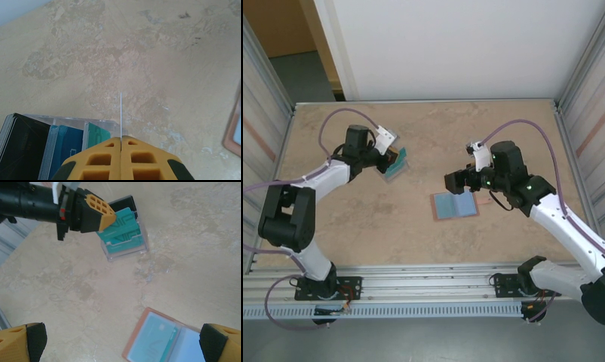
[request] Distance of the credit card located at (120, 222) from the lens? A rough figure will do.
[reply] The credit card located at (120, 222) has a depth from the camera of 14 inches.
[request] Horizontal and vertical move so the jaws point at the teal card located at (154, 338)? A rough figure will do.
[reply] You point straight at the teal card located at (154, 338) after moving 2 inches right and 6 inches down.
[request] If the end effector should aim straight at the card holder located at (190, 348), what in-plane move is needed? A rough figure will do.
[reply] The alignment correction needed for the card holder located at (190, 348) in the gripper's frame is 4 inches right and 6 inches down.
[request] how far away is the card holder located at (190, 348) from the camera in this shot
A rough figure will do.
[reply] The estimated depth of the card holder located at (190, 348) from the camera is 10 inches.
